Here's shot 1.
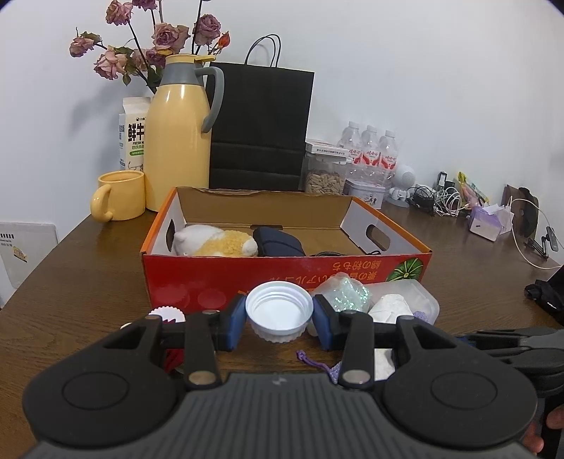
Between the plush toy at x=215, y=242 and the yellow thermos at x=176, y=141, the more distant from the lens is the yellow thermos.
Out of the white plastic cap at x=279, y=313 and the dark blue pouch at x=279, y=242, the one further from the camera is the dark blue pouch.
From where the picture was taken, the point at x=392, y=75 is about 66 centimetres away.
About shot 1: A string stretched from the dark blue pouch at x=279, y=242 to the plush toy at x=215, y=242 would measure 9 centimetres.
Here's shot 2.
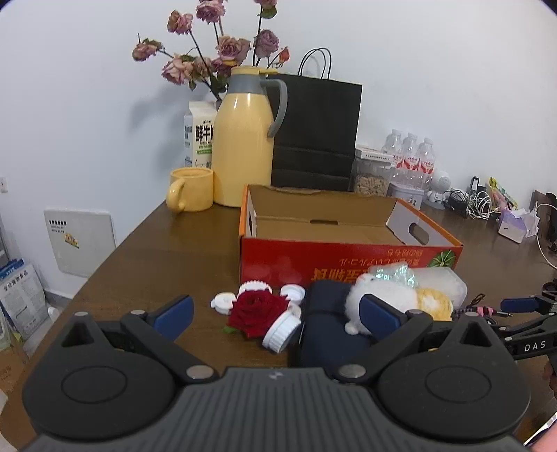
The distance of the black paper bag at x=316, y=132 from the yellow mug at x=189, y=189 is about 36 centimetres.
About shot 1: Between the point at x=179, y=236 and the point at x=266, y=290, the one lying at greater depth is the point at x=179, y=236.
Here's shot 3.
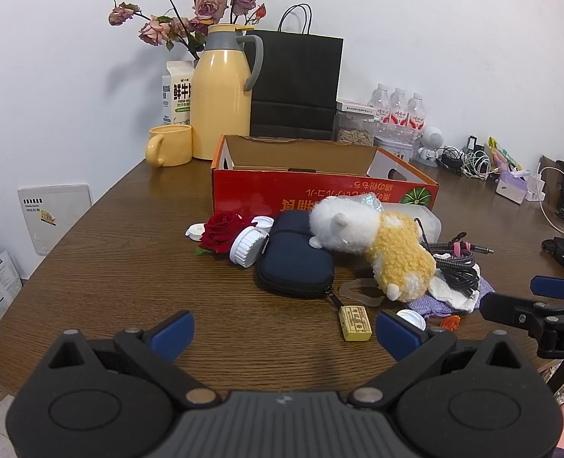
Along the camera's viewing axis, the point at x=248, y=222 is 30 centimetres out.
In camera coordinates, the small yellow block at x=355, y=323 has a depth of 22 centimetres.
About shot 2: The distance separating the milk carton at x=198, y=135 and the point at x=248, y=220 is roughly 33 centimetres.
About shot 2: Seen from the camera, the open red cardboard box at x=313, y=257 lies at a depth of 30 centimetres.
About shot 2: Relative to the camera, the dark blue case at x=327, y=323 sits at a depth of 23 centimetres.
